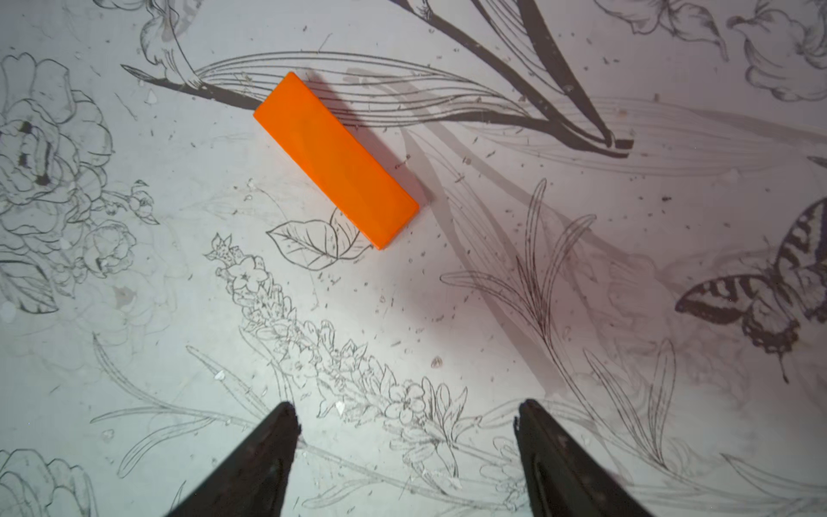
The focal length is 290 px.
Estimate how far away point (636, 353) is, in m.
0.15
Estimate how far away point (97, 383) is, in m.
0.17
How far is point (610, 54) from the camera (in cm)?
14.9
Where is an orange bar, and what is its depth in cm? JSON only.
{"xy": [340, 166], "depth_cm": 14.1}
